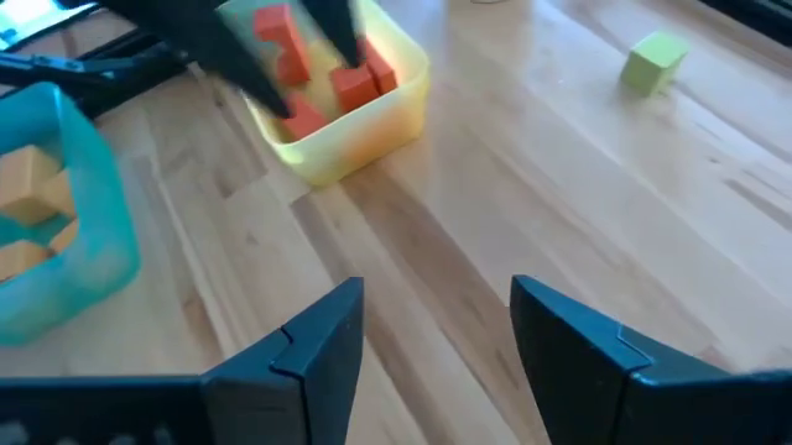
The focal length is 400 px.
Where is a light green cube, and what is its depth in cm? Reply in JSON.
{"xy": [658, 53], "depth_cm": 30.3}
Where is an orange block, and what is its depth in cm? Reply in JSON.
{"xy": [355, 93], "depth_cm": 33.3}
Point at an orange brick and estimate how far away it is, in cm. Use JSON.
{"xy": [380, 68], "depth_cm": 33.0}
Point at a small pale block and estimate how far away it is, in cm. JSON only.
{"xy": [22, 254], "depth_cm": 29.3}
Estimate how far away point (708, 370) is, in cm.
6.0
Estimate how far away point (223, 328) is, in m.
0.28
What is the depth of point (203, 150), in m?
0.36
